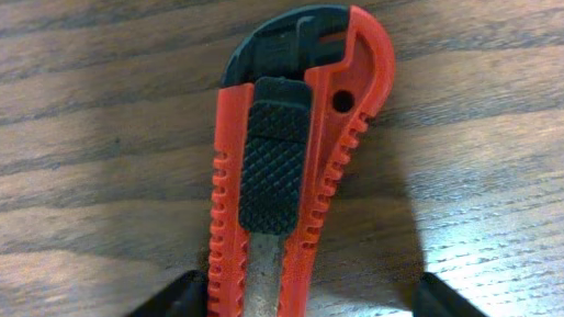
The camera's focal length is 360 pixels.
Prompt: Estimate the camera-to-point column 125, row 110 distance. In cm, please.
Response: 9.2cm

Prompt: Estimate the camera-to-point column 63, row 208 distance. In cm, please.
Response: 9.9cm

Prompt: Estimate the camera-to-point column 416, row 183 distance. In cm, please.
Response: 8.9cm

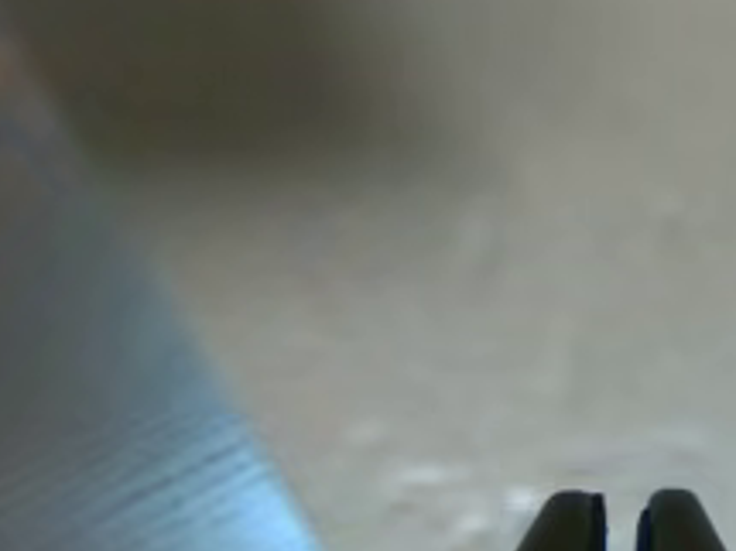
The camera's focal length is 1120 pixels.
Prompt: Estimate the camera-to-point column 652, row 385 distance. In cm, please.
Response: 13.8cm

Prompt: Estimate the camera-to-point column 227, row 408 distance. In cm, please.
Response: 25.9cm

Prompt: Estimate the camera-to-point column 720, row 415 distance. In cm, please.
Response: 13.8cm

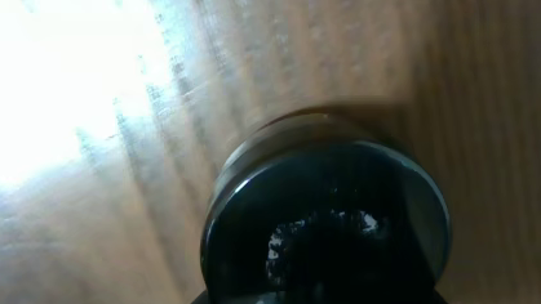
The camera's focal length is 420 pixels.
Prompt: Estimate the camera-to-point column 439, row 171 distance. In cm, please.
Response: 8.7cm

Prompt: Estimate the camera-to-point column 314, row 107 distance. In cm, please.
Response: 8.3cm

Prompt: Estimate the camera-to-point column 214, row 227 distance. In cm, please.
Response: 7.2cm

